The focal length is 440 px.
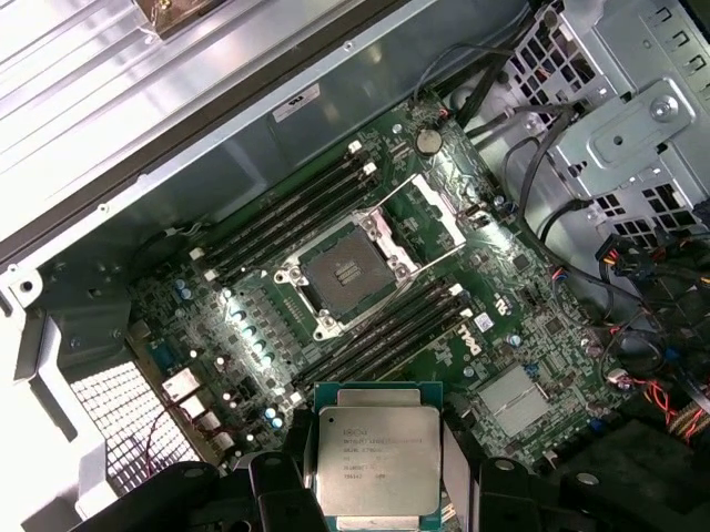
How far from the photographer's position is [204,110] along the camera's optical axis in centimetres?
20.2

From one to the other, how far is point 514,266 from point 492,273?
0.062 ft

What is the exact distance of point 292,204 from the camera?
35.1cm

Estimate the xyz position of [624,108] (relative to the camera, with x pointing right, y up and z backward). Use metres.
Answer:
(0.172, 0.106, -0.276)

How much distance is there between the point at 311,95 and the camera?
0.805 ft

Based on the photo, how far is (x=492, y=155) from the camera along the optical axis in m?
0.372

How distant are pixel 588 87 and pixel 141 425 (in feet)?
1.209

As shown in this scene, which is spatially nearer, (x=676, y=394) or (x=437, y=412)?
(x=437, y=412)

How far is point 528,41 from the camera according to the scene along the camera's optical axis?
322mm

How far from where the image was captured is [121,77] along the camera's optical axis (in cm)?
37.9

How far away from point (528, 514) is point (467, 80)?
14.24 inches

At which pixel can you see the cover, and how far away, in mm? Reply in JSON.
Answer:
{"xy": [450, 224], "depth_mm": 303}

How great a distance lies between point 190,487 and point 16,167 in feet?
1.321

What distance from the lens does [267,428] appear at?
35.0 centimetres

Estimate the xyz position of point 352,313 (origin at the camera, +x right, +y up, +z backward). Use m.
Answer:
(-0.001, -0.031, -0.352)

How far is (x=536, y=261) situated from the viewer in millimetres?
357

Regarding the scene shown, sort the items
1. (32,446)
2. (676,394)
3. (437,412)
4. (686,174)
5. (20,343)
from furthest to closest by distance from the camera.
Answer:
(32,446), (676,394), (686,174), (20,343), (437,412)

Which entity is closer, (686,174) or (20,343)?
(20,343)
